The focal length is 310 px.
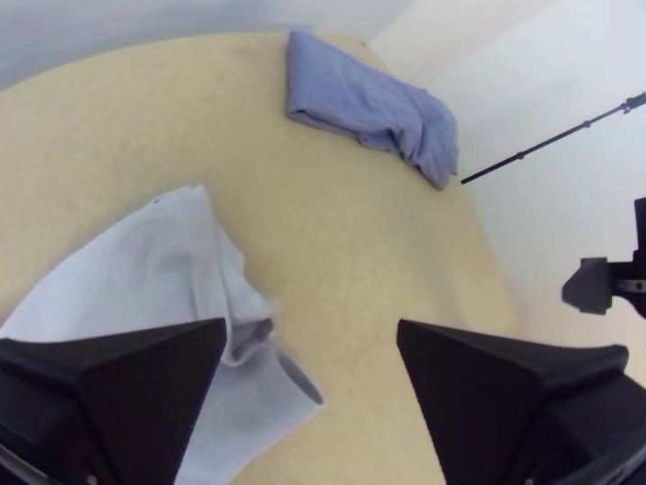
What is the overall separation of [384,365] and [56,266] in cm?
31.9

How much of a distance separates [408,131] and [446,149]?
93 millimetres

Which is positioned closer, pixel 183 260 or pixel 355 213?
pixel 183 260

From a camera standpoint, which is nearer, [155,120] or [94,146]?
[94,146]

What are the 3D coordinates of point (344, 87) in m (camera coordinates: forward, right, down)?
(0.351, 0.029, -0.192)

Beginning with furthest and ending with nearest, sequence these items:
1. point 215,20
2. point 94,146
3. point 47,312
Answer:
point 215,20 > point 94,146 > point 47,312

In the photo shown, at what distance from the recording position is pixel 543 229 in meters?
1.262

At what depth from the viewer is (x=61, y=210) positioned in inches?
6.78

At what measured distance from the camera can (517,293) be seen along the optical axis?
142.8cm

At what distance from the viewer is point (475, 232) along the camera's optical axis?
51.8 centimetres

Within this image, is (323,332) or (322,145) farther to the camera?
(322,145)

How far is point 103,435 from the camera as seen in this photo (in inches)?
1.60

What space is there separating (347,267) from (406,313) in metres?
0.099

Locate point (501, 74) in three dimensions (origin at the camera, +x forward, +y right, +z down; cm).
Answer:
(125.8, 94.7, -88.7)

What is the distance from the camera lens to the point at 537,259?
1314 mm

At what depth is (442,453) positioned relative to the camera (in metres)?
0.071

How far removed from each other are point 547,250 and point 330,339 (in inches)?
59.02

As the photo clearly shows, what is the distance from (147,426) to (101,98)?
286 mm

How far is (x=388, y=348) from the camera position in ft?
1.046

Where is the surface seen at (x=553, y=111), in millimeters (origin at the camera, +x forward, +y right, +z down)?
(1143, 1173, -664)

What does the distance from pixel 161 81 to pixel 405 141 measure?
1.038ft

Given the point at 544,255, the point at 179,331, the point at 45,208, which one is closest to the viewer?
the point at 179,331

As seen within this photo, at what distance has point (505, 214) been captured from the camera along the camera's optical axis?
1399 millimetres
